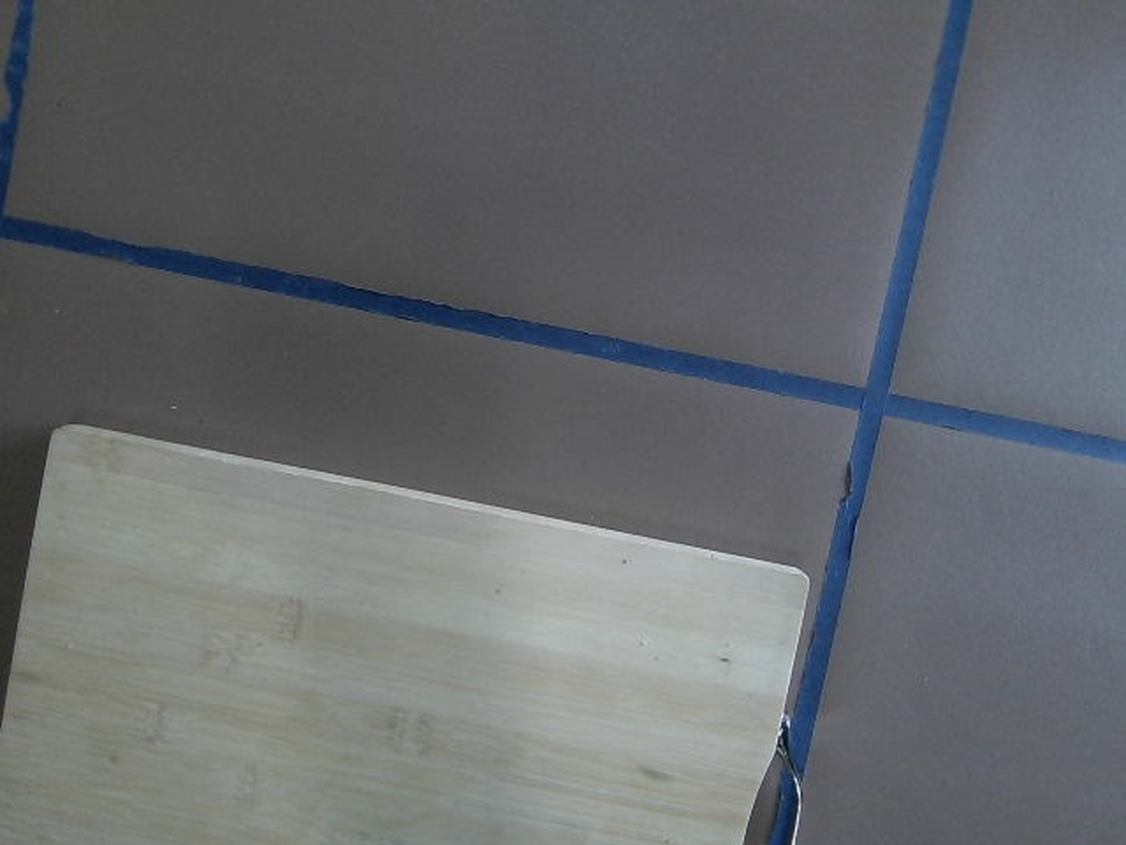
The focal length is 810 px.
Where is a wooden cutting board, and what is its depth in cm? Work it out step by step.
Location: (268, 652)
Endpoints: (20, 630), (764, 768)
Size in the image = sqrt((764 - 20)^2 + (768 - 630)^2) = 757 px
Real size: about 33.1 cm
Distance = focal length * real size / size in the image = 810 * 33.1 / 757 = 35.4 cm
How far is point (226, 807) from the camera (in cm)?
35.5
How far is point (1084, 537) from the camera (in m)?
0.372
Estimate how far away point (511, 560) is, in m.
0.356
